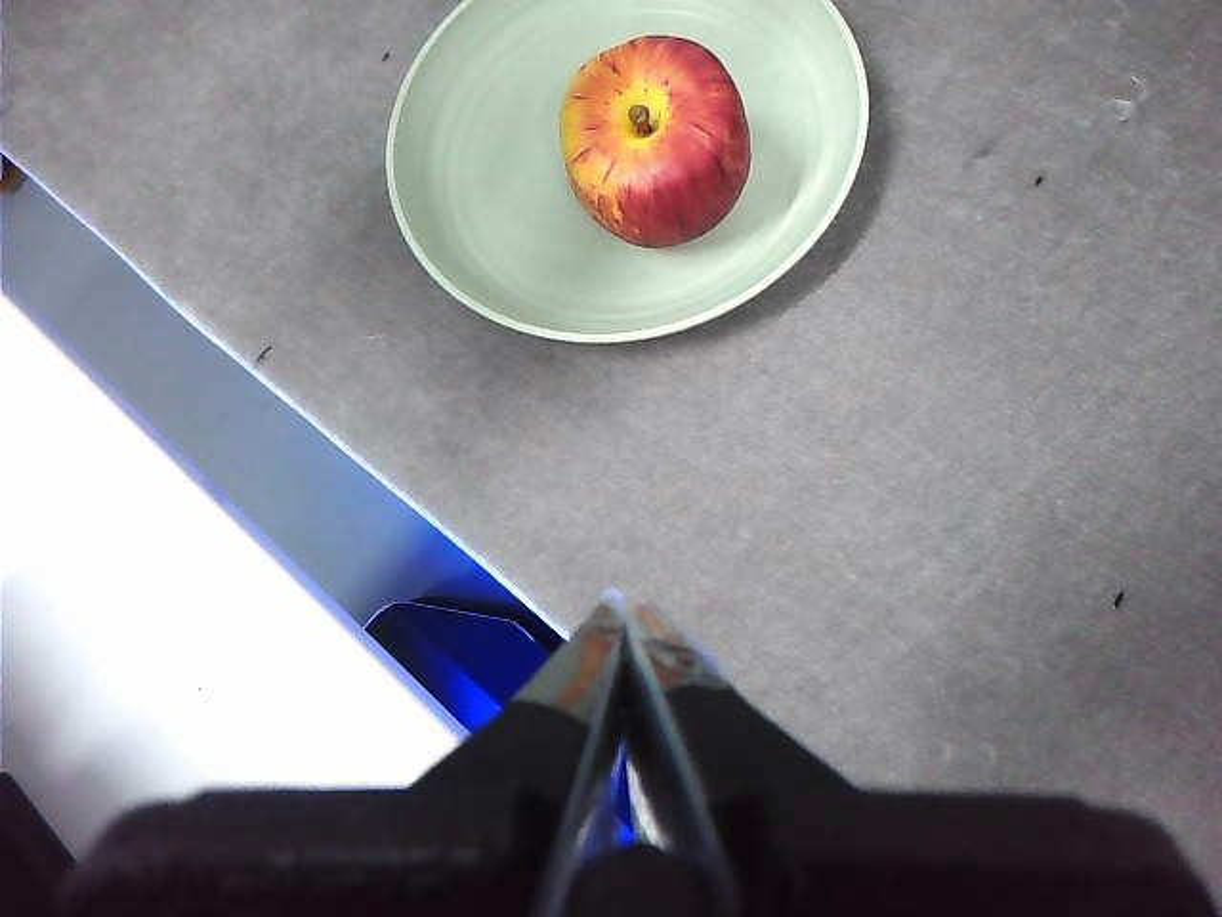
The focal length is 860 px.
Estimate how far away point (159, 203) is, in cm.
40.9
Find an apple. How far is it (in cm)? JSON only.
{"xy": [655, 138], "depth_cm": 30.3}
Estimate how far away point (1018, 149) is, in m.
0.35
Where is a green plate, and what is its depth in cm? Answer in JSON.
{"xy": [493, 224], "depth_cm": 37.7}
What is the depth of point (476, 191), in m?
0.38
